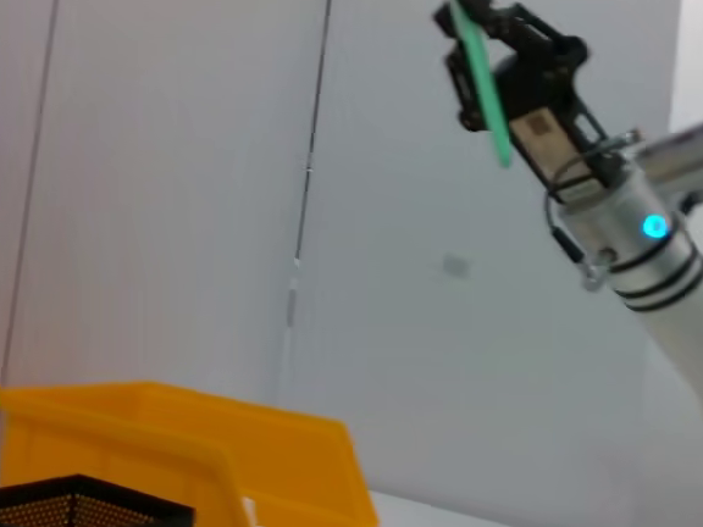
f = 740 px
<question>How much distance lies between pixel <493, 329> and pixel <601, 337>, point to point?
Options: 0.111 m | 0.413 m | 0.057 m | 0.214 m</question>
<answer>0.111 m</answer>
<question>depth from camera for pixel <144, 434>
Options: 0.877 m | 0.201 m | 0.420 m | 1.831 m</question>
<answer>0.420 m</answer>
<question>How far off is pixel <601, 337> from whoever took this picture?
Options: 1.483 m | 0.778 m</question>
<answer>0.778 m</answer>
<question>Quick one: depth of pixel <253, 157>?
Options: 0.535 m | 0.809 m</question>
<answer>0.809 m</answer>
